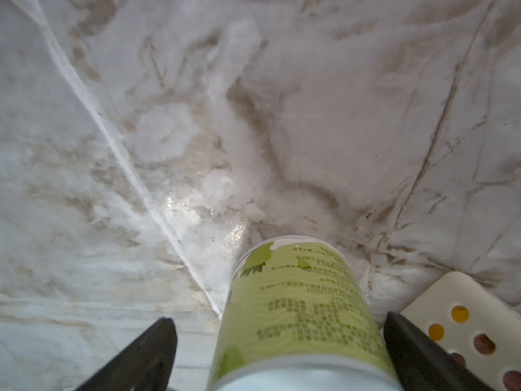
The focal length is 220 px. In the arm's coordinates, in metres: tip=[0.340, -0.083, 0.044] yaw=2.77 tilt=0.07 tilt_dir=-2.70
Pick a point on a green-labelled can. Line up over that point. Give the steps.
Green-labelled can: at (296, 314)
Going straight down, the gripper lands at: (277, 272)
Error right in the image ~ 0.005 m
Error up in the image ~ 0.027 m (measured parallel to the ground, though from here the point appears below the landing spot)
Image right, in the arm's axes = (cos(yaw), sin(yaw)) = (cos(2.77), sin(2.77)) = (-0.932, 0.363)
Image up, in the arm's axes = (-sin(yaw), cos(yaw)) = (-0.363, -0.932)
Move = error right * image right + error up * image up = 0.005 * (-0.932, 0.363) + 0.027 * (-0.363, -0.932) = (-0.014, -0.023) m
New position = tip + move = (0.340, -0.083) + (-0.014, -0.023) = (0.326, -0.106) m
Length of the move = sqrt((-0.014)**2 + (-0.023)**2) = 0.027 m
Lined up already (within 0.02 m)? 0.027 >= 0.02, so no
